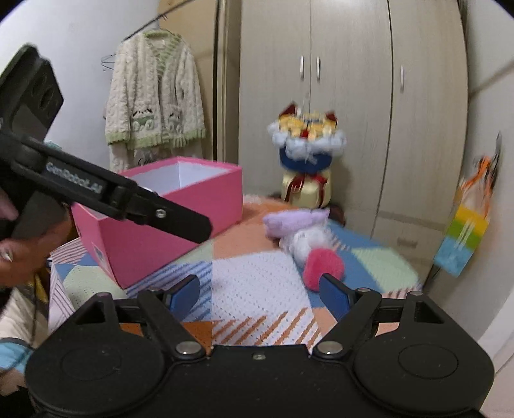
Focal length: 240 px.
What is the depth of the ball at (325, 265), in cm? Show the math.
Real size ≈ 5.9 cm
Edge pixels: (302, 276), (341, 258)
Apparent size = sqrt((341 - 302)^2 + (276 - 258)^2) = 43 px
Depth = focal length * real size / apparent size = 240 * 5.9 / 43 = 32.9 cm
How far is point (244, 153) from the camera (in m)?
1.17
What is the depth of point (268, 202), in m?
0.64
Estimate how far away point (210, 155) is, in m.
1.42
